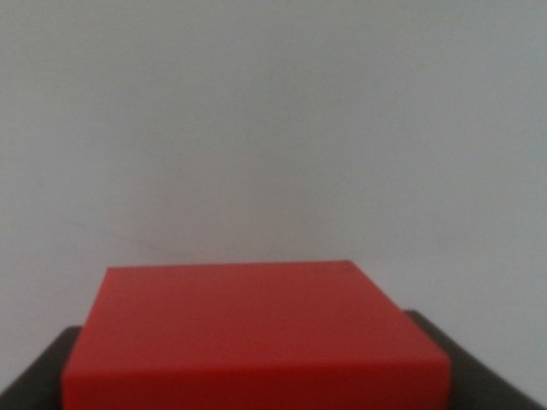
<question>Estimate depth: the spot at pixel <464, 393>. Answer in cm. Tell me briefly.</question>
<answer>From the viewpoint of this photo, the spot at pixel <464, 393> is 9.1 centimeters away.</answer>
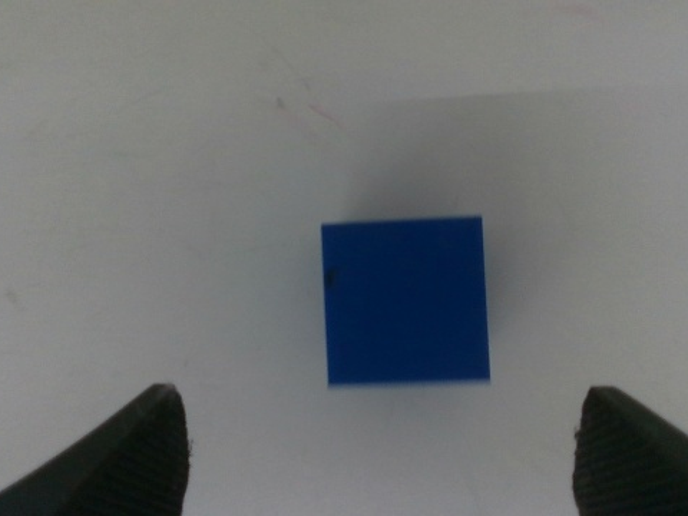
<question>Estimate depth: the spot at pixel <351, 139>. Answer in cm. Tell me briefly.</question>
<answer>From the viewpoint of this photo, the spot at pixel <351, 139> is 24.9 centimeters away.</answer>
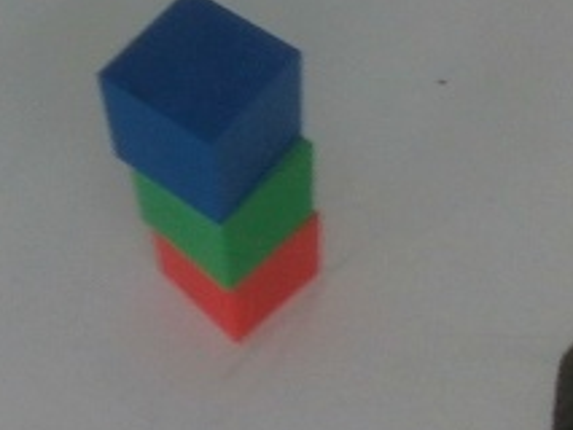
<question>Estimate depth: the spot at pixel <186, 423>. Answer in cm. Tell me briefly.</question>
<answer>From the viewpoint of this photo, the spot at pixel <186, 423> is 50.5 centimeters away.</answer>
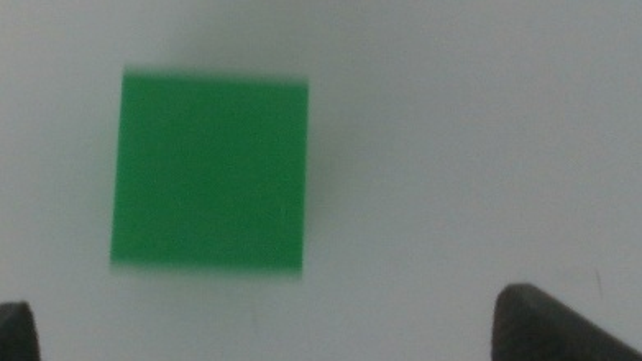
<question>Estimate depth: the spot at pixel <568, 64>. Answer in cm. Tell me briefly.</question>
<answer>From the viewpoint of this photo, the spot at pixel <568, 64> is 26.6 centimeters away.</answer>
